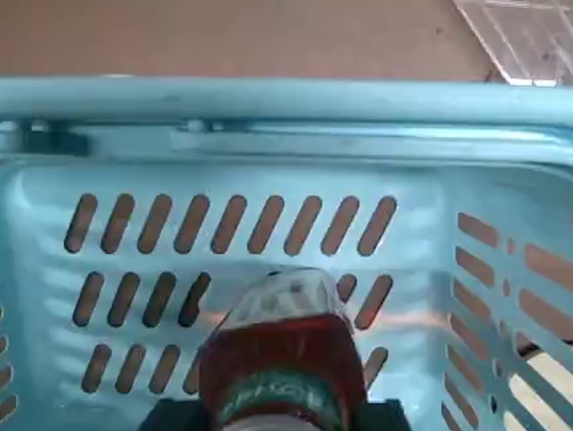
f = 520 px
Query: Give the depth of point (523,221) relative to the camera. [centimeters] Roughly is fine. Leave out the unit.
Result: 20
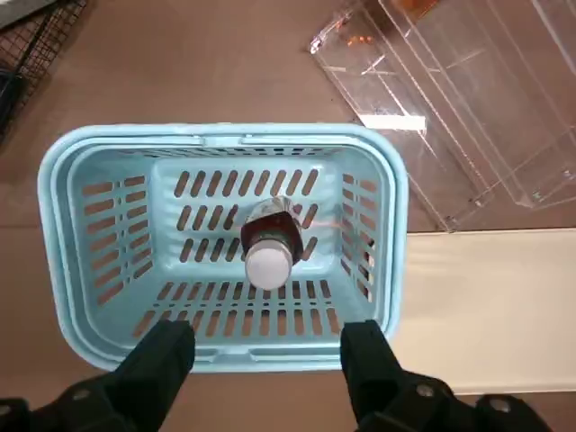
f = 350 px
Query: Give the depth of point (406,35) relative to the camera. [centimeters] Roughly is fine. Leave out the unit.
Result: 44
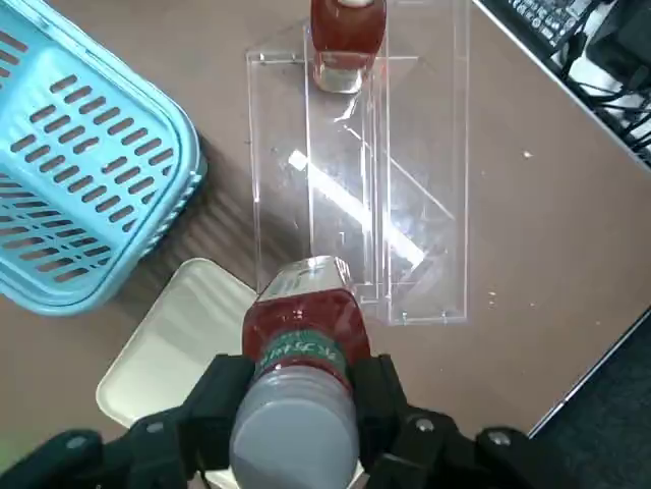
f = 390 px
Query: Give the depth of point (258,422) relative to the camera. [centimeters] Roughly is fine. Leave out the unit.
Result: 11
